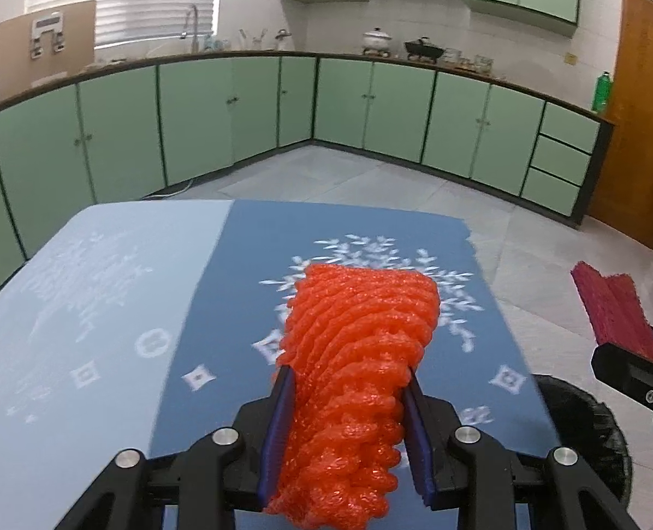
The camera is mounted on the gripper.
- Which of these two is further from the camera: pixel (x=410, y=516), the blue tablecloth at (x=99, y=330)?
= blue tablecloth at (x=99, y=330)
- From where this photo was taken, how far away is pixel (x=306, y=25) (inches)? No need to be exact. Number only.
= 101
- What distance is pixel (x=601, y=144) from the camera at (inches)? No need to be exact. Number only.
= 55
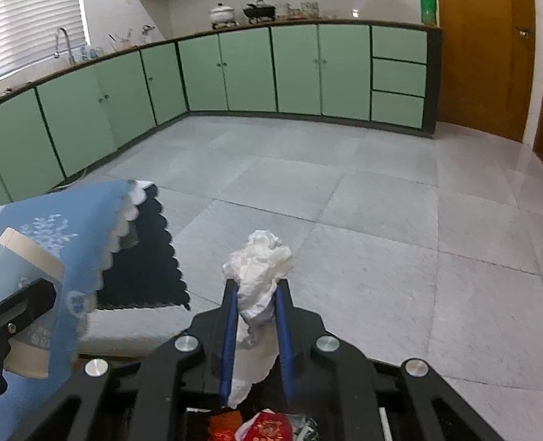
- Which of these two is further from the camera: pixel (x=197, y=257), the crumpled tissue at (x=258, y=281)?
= pixel (x=197, y=257)
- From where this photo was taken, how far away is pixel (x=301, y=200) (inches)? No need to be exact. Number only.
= 49
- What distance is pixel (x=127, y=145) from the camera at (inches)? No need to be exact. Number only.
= 83
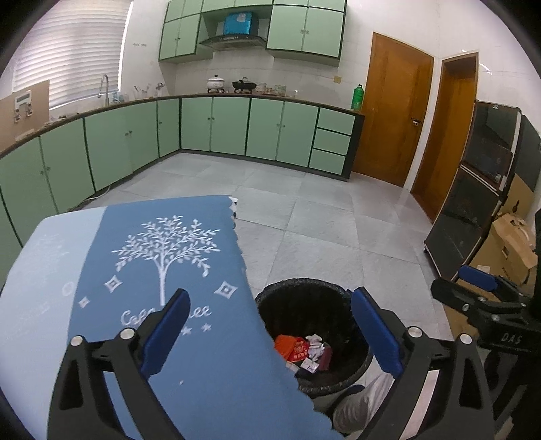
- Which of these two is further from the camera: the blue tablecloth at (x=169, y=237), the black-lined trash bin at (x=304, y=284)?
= black-lined trash bin
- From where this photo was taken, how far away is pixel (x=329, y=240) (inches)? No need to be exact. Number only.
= 49
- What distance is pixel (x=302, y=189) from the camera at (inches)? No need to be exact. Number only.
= 71
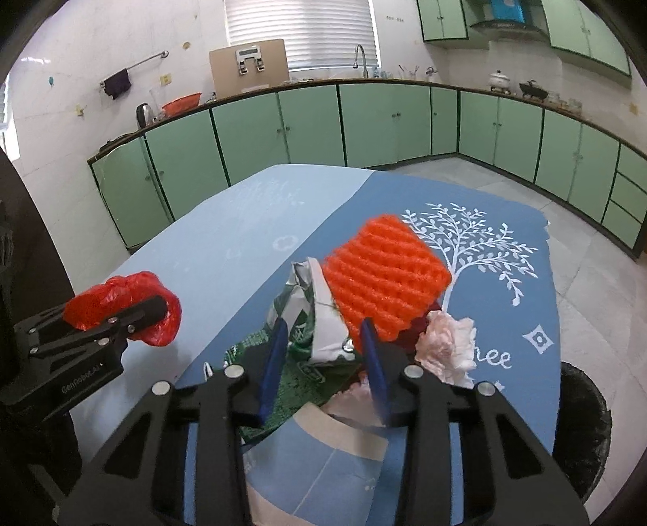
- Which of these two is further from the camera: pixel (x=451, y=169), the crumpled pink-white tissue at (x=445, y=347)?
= pixel (x=451, y=169)
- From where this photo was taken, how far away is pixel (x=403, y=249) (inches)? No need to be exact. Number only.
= 5
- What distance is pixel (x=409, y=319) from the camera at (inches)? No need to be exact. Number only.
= 5
